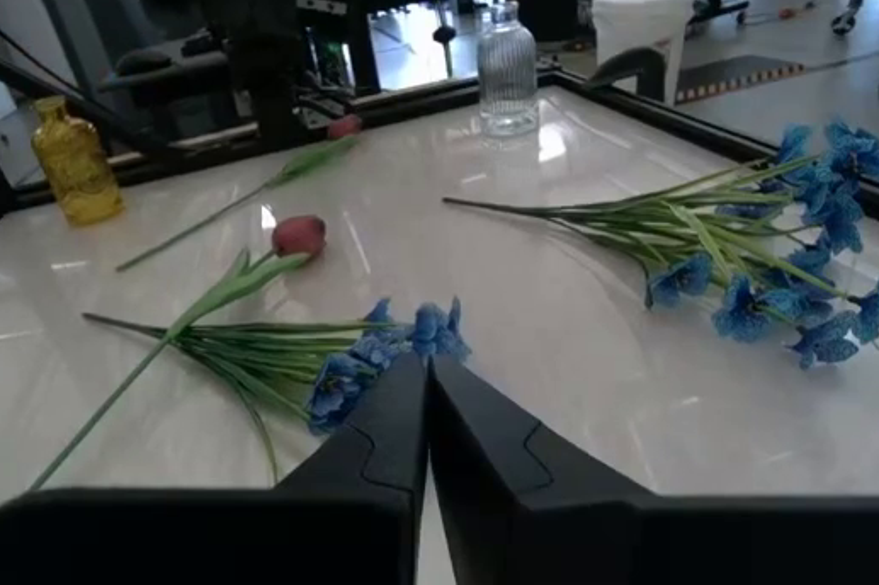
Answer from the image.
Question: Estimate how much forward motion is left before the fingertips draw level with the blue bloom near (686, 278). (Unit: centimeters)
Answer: 18.9 centimeters

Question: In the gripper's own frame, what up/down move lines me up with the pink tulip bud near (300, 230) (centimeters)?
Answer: 5.6 centimeters down

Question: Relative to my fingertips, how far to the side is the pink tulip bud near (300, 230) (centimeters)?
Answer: 6.8 centimeters to the left

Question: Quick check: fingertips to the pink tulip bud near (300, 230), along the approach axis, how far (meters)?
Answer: 0.314 meters

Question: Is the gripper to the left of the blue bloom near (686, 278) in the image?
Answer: yes

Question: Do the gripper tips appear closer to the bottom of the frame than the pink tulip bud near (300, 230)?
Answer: yes

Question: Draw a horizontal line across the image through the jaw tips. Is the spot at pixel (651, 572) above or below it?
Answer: below

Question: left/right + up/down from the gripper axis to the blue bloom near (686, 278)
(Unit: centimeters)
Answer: 16.0 centimeters to the right; 4.8 centimeters down

